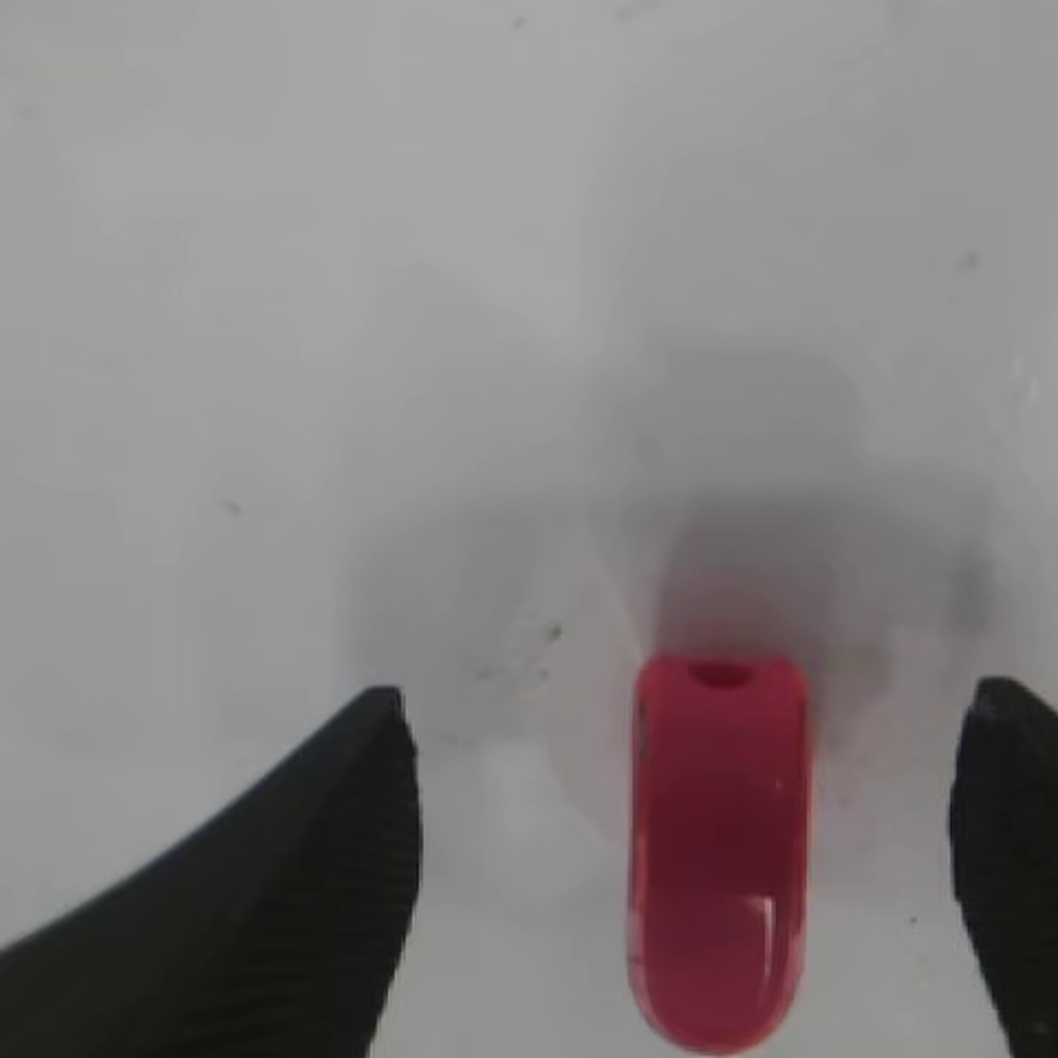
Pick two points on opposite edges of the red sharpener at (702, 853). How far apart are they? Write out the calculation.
True size ≈ 1.8 cm
Edges: (633, 852), (805, 856)
Apparent size = sqrt((805 - 633)^2 + (856 - 852)^2) = 172 px
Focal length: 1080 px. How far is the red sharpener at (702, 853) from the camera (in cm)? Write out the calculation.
Distance from the camera = focal length * true size / apparent size = 1080 * 1.8 / 172 = 11.3 cm
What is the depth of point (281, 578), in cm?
14.2
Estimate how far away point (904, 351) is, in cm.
13.3
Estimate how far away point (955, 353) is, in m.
0.133
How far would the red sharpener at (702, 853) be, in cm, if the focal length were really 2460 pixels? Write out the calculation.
Distance from the camera = focal length * true size / apparent size = 2460 * 1.8 / 172 = 25.7 cm
